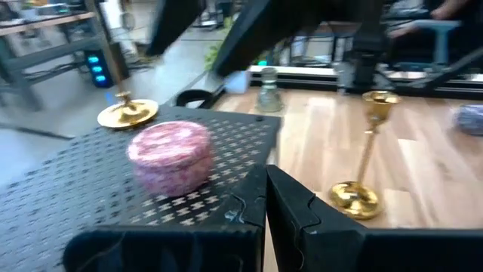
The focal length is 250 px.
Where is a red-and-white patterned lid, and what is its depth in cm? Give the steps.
Position in the image: (170, 146)
Endpoints: (129, 146), (210, 146)
Apparent span = 210 - 129 = 81 px
Real span ≈ 6.4 cm
Depth = focal length × real span / apparent span = 250 × 6.4 / 81 = 19.8 cm
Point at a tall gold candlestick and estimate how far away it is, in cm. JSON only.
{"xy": [356, 200], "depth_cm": 34.2}
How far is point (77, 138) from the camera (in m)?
0.28
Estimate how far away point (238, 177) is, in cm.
20.9
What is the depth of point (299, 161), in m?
0.44
